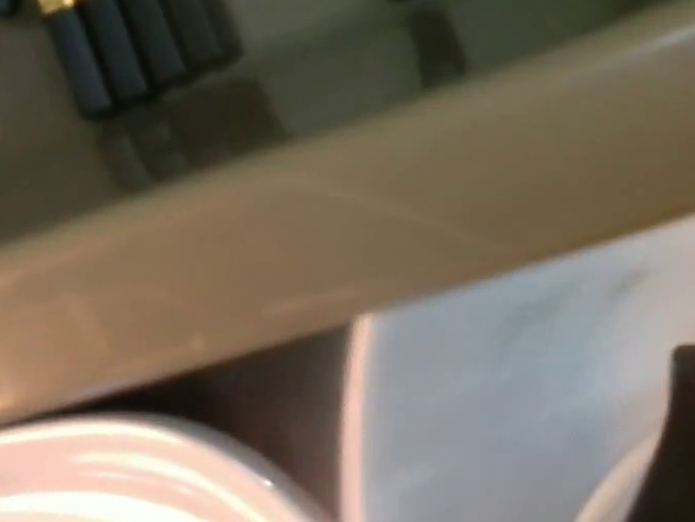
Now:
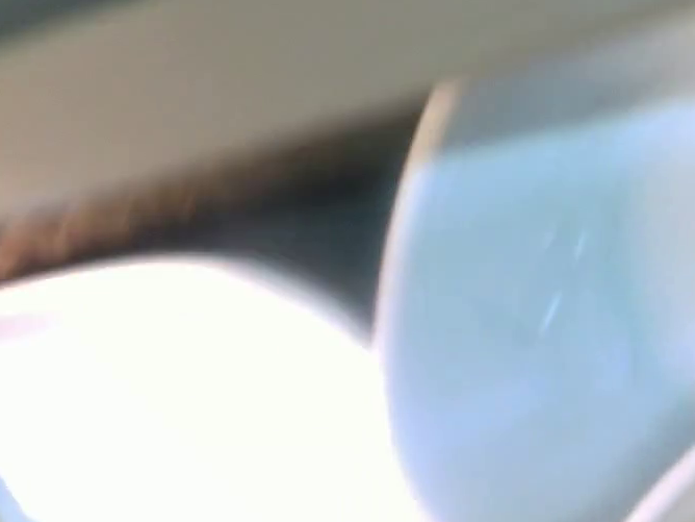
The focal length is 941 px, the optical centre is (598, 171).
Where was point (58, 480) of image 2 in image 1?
out of view
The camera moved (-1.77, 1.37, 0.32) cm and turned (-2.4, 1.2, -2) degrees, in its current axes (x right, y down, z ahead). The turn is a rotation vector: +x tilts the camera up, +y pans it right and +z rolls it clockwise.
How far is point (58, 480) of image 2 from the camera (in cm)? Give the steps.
Match in image 1: out of view, so can't triangulate
Depth by eye ≈ 18.7 cm
